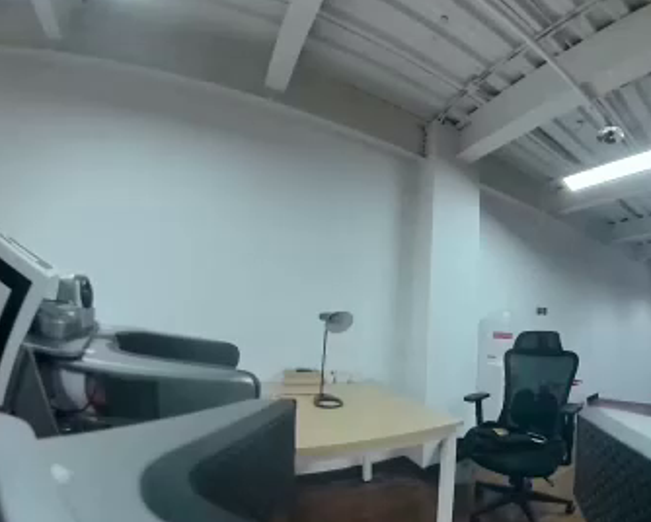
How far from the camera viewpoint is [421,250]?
2126 mm

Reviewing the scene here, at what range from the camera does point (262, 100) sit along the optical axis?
6.487 feet

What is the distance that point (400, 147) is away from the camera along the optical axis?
219.7 centimetres

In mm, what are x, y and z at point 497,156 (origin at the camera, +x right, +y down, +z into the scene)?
(1670, -1092, 2525)

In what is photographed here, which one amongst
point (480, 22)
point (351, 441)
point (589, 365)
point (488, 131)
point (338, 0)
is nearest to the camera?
point (351, 441)

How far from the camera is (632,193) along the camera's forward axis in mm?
1878

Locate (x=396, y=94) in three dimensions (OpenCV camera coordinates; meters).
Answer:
(0.489, -1.325, 2.120)

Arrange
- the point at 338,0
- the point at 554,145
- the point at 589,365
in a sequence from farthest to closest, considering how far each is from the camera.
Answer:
the point at 589,365 → the point at 554,145 → the point at 338,0

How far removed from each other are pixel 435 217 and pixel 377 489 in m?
2.009

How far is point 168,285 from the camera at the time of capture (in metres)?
1.775

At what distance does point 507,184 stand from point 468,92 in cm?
118.2

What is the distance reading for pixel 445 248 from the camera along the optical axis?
2045 mm

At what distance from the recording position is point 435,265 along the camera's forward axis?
199.9 cm

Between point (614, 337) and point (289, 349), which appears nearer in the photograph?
point (289, 349)

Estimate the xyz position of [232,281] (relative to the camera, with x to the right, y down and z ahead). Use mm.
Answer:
(-567, 122, 1874)

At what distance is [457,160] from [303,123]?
1257 mm

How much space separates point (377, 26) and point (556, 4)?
1076mm

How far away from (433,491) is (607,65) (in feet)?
9.438

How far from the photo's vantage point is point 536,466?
0.998m

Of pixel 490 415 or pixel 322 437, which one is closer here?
pixel 322 437

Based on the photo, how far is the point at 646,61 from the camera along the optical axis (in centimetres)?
72.5

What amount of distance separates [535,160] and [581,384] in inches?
114.22

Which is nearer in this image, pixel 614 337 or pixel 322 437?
pixel 322 437
